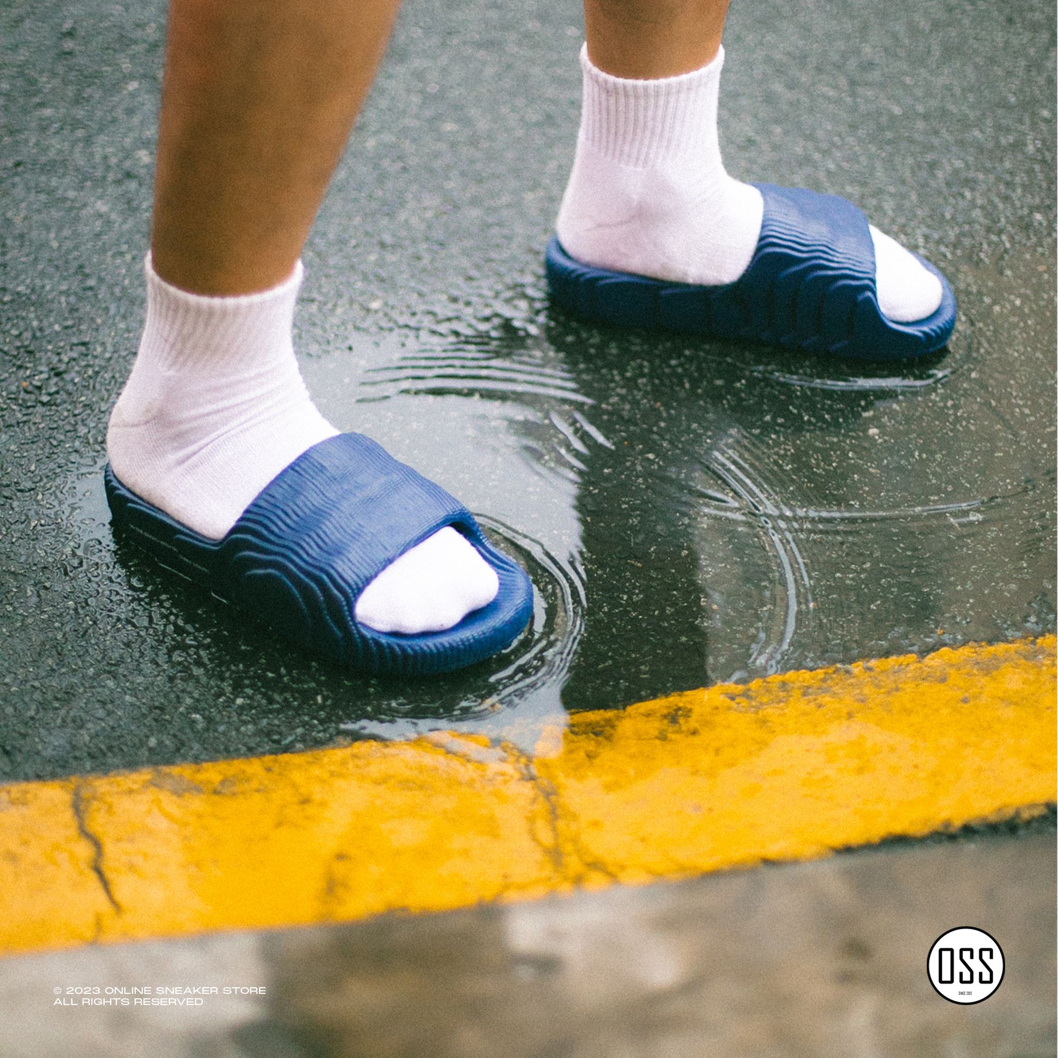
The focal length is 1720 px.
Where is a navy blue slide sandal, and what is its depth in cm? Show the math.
Pixel: (335, 557)
Edge pixels: (107, 497), (529, 602)
Apparent span = √((529 - 107)² + (602 - 497)²) = 435 px
Actual span ≈ 25.7 cm
Depth = focal length · actual span / apparent span = 1720 · 25.7 / 435 = 101.6 cm
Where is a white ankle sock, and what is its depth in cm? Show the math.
Pixel: (249, 434)
Edge pixels: (142, 338), (456, 621)
Apparent span = √((456 - 142)² + (621 - 338)²) = 423 px
Actual span ≈ 25.3 cm
Depth = focal length · actual span / apparent span = 1720 · 25.3 / 423 = 102.9 cm
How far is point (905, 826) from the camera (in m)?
0.950
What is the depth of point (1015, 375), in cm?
124.2
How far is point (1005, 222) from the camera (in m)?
1.402
